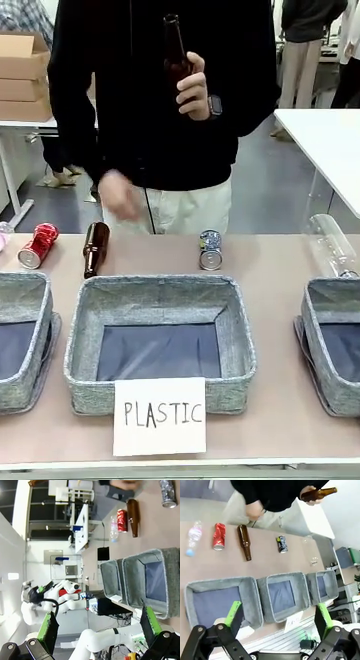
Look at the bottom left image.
Measured from the camera, the closer of the silver can @ <167, 492> and the point at <21, 570> is the silver can @ <167, 492>.
The point at <70, 622> sits 528 cm from the camera.
The camera is separated from the point at <63, 626> by 523 cm.
From the camera's viewpoint, the closer of the point at <122, 491> and the point at <177, 621> is the point at <177, 621>.
Straight-line distance, the point at <21, 570> to the silver can @ <167, 492>: 515 cm.
The distance separating the point at <122, 491> and the point at <11, 541> is roughly 301 cm.
The point at <11, 541> lies at roughly 380 cm from the camera.
